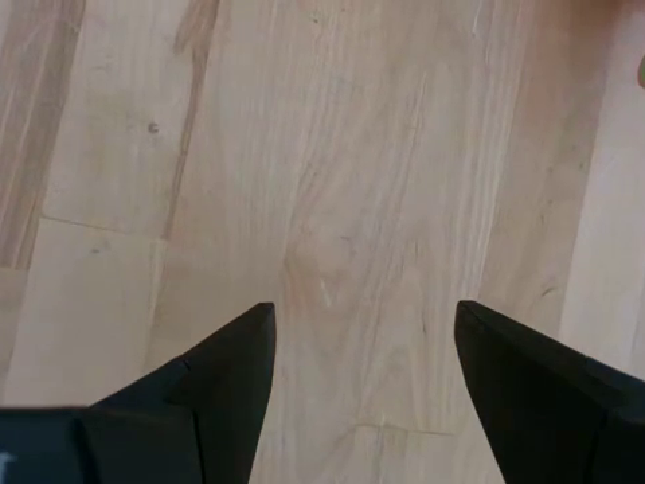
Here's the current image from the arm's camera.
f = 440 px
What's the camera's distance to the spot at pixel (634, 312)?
0.216 m.
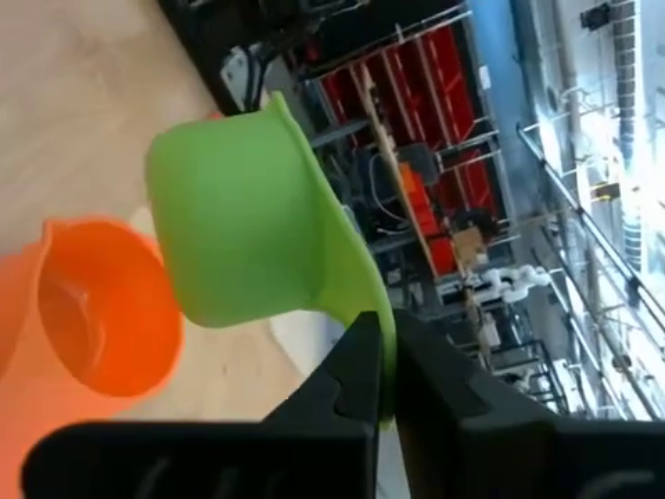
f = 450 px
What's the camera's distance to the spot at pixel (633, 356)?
4.350 m.
